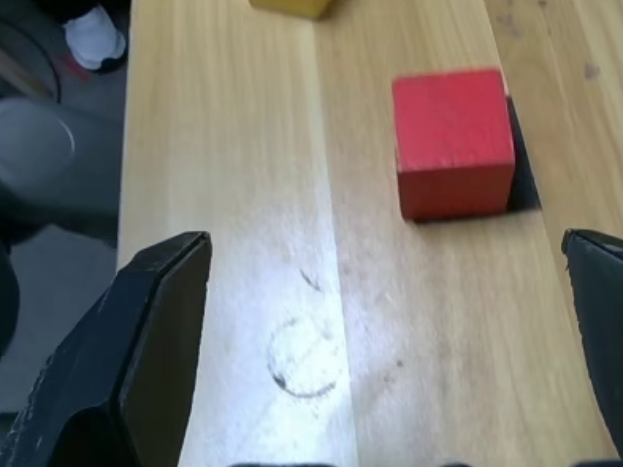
* **width of the red block:** 3.9 centimetres.
* **the red block distance from viewpoint:** 21.8 centimetres.
